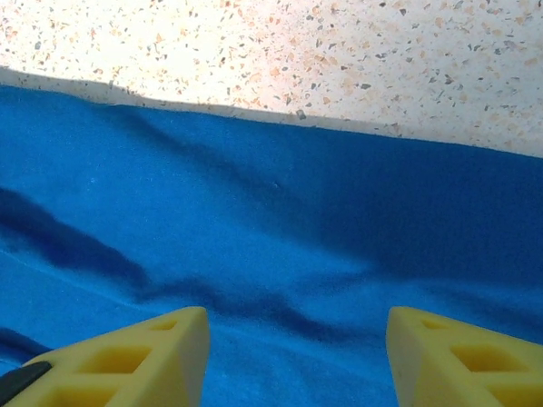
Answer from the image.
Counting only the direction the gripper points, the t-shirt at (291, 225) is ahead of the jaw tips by 6 cm.
